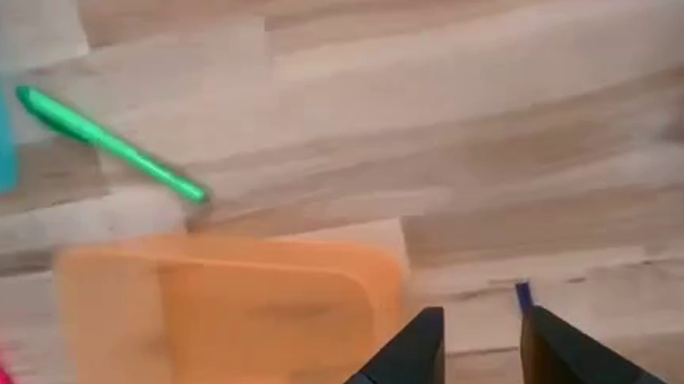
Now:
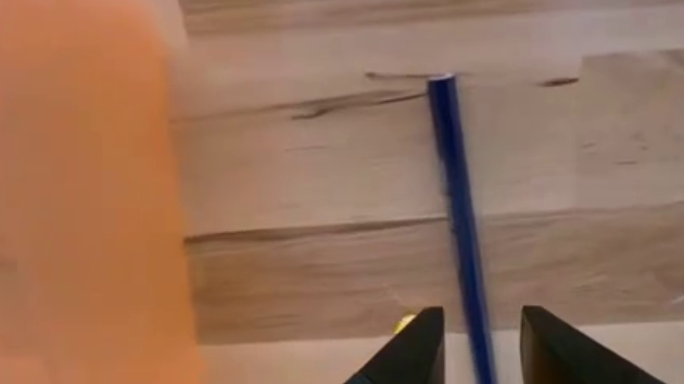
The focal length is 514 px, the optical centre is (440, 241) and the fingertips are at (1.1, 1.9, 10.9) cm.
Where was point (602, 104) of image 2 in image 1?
[599, 289]
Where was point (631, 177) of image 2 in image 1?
[620, 322]
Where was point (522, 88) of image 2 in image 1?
[560, 284]
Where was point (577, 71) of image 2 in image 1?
[584, 275]
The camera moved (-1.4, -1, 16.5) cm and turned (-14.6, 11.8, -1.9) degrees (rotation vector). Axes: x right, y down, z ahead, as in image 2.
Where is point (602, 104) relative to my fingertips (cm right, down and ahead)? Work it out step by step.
In image 1: (599, 289)
Lens distortion: small
With the camera's turn undone = (599, 289) rotated by (14.6, -11.8, 1.9) degrees = (489, 161)
Shift in x = 489 - 602 = -113 px
Pixels from centre = 489 - 440 = 49 px
Depth = (focal length * move right - pixels from centre * move ahead) / shift = (514 * (-1.4) - 49 * 16.5) / (-113) = (-719.6 - 808.5) / (-113) = -1528.1 / (-113) = 13.5 cm
Right of the camera = (x - centre x) * depth / focal length = (602 - 440) * 13.5 / 514 = 4.3 cm
Down from the camera = (y - centre y) * depth / focal length = (104 - 241) * 13.5 / 514 = -3.6 cm
From the fingertips = (right, down, depth) - fingertips = (4.3, -3.6, 13.5) - (1.1, 1.9, 10.9) = (3.2, -5.5, 2.6) cm
Is that point where the fingertips would close? no
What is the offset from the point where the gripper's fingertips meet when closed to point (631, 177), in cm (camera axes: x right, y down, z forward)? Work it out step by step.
In image 1: (620, 322)
Lens distortion: small
With the camera's turn undone = (620, 322) rotated by (14.6, -11.8, 1.9) degrees = (506, 193)
Shift in x = 506 - 631 = -125 px
Pixels from centre = 506 - 440 = 66 px
Depth = (focal length * move right - pixels from centre * move ahead) / shift = (514 * (-1.4) - 66 * 16.5) / (-125) = (-719.6 - 1089) / (-125) = -1808.6 / (-125) = 14.5 cm
Right of the camera = (x - centre x) * depth / focal length = (631 - 440) * 14.5 / 514 = 5.4 cm
Down from the camera = (y - centre y) * depth / focal length = (177 - 241) * 14.5 / 514 = -1.8 cm
From the fingertips = (right, down, depth) - fingertips = (5.4, -1.8, 14.5) - (1.1, 1.9, 10.9) = (4.3, -3.7, 3.6) cm
Is that point where the fingertips would close? no
